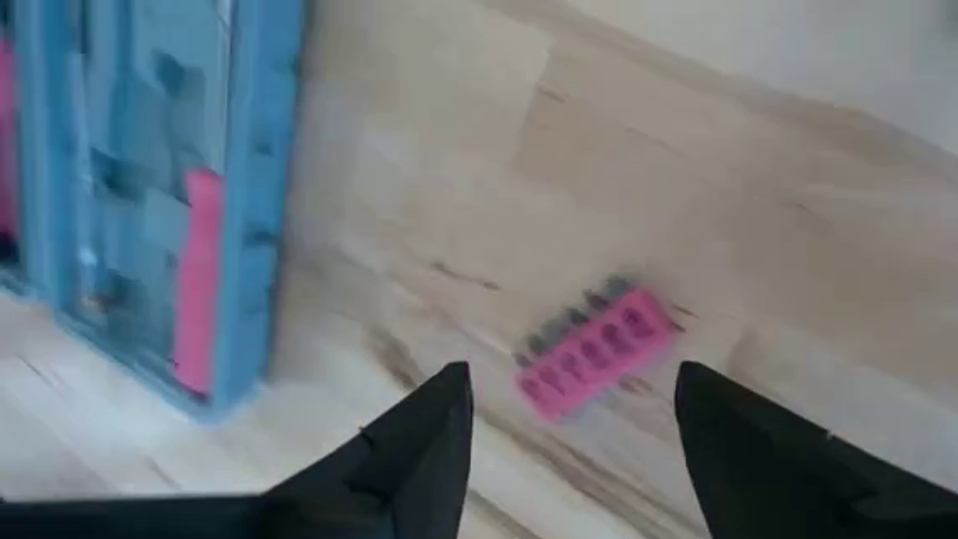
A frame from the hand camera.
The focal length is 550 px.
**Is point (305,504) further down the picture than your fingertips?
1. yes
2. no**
1. yes

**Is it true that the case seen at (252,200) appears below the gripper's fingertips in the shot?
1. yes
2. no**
2. no

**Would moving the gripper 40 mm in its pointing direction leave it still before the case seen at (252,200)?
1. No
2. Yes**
2. Yes

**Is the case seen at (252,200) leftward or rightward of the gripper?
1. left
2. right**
1. left

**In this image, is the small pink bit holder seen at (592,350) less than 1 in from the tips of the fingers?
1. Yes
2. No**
2. No

